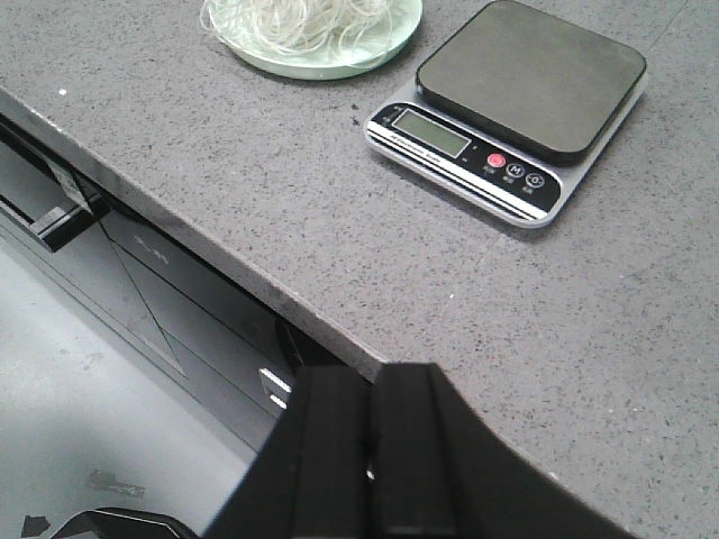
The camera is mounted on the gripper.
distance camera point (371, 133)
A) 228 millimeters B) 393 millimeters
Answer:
B
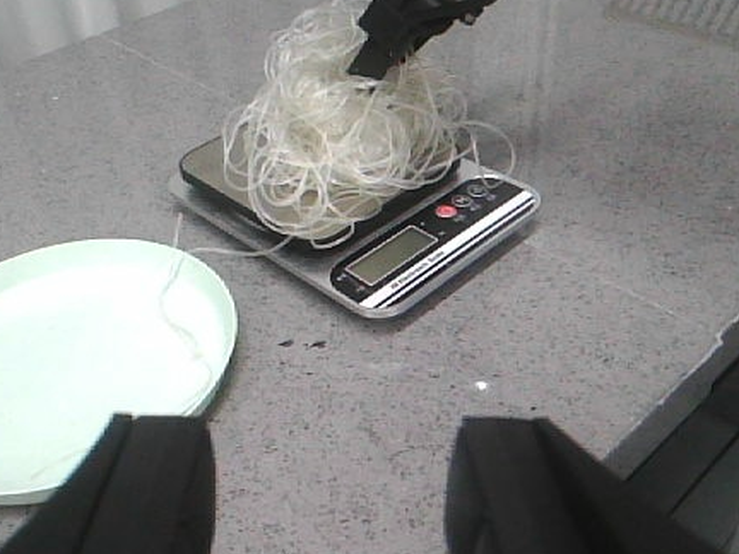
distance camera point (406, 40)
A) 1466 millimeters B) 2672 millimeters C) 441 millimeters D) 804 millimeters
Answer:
C
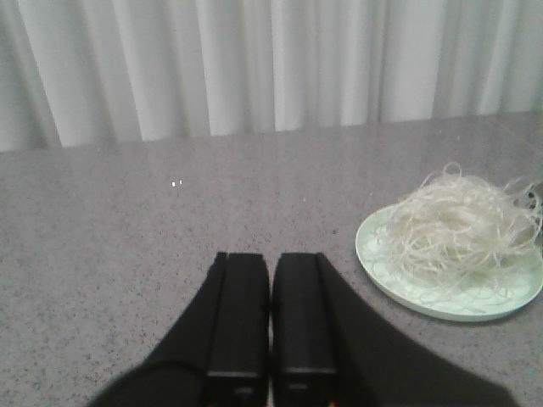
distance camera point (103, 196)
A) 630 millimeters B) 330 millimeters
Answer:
A
